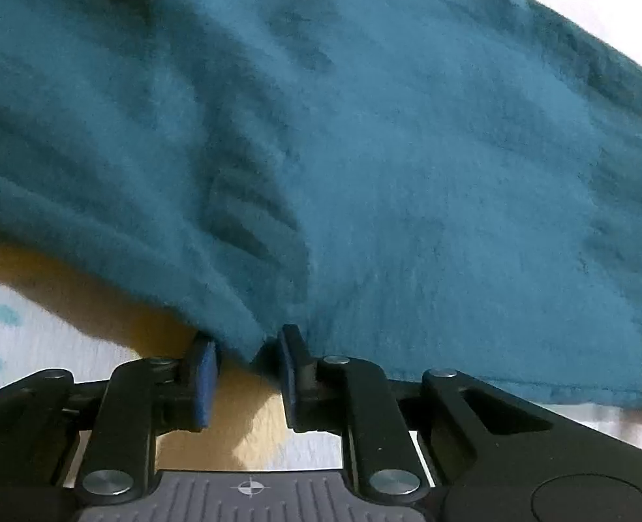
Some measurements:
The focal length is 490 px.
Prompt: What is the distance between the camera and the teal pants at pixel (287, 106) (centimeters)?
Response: 15.9 cm

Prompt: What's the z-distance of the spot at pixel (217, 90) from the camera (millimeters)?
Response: 155 mm

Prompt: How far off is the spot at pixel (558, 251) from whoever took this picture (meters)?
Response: 0.189 m

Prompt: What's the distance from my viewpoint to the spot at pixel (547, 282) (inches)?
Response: 7.2 in

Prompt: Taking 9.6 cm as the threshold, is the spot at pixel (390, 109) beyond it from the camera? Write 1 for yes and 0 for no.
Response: 1

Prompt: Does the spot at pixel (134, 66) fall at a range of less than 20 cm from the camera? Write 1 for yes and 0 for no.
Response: 1

